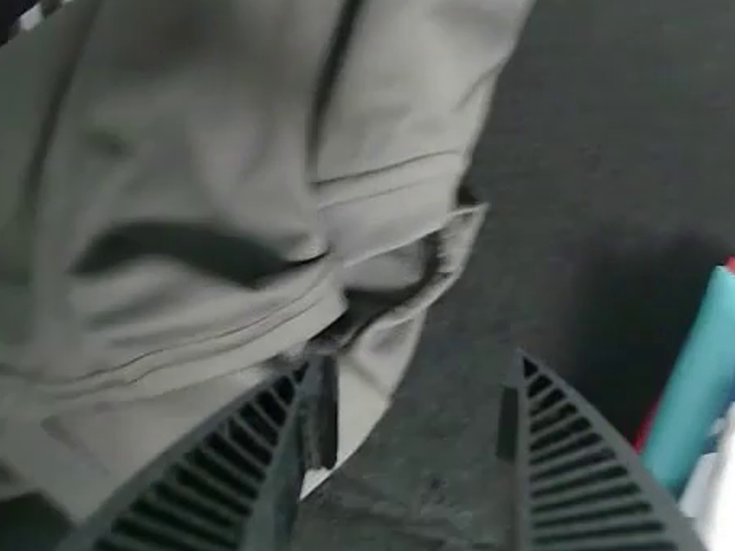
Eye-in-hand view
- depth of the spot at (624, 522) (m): 0.090
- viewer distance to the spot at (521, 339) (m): 0.280
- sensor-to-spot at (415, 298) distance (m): 0.270
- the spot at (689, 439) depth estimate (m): 0.255
